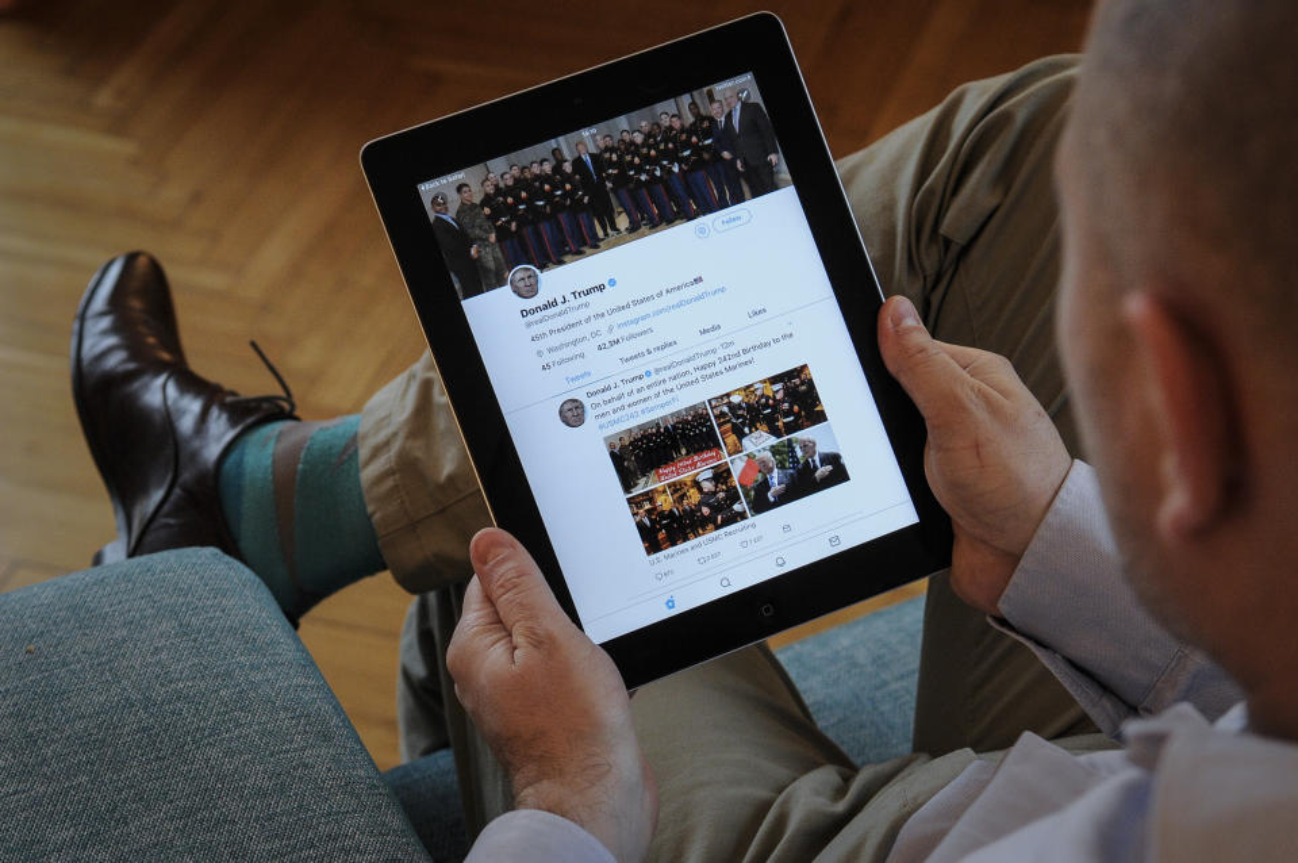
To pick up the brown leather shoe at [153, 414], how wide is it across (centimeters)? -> 12.2 cm
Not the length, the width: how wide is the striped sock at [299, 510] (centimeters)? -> 9.9 cm
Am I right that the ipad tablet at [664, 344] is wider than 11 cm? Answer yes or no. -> yes
